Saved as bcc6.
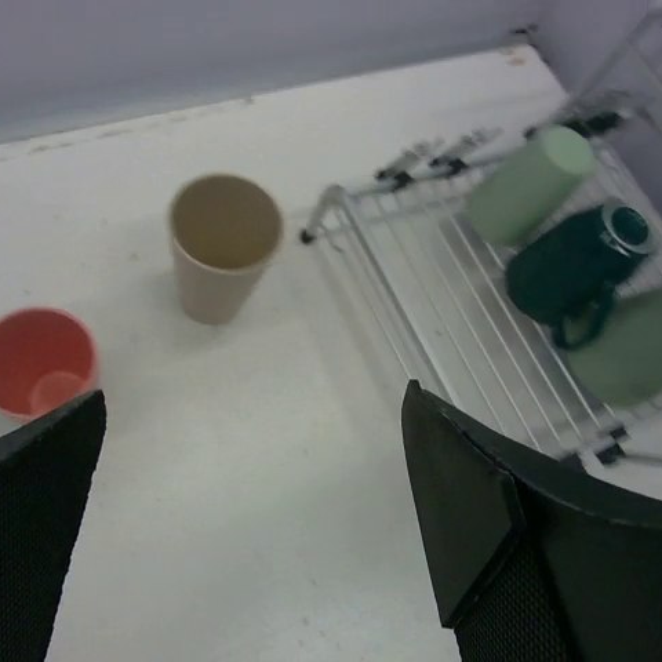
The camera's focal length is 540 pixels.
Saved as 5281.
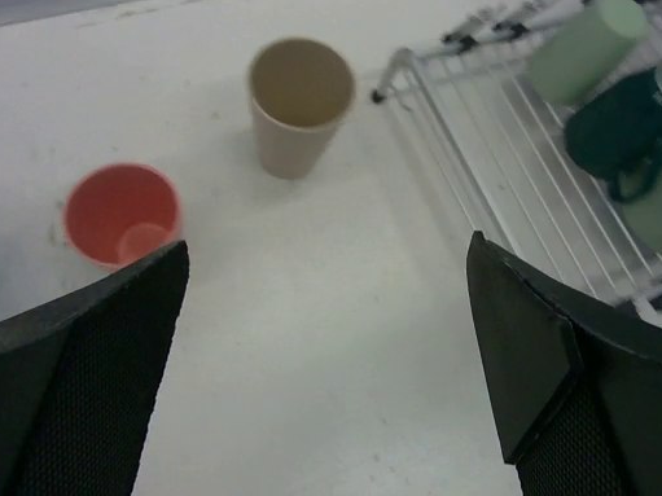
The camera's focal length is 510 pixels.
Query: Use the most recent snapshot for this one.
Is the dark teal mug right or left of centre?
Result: Right
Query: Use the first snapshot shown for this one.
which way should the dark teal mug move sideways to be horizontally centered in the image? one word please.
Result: Left
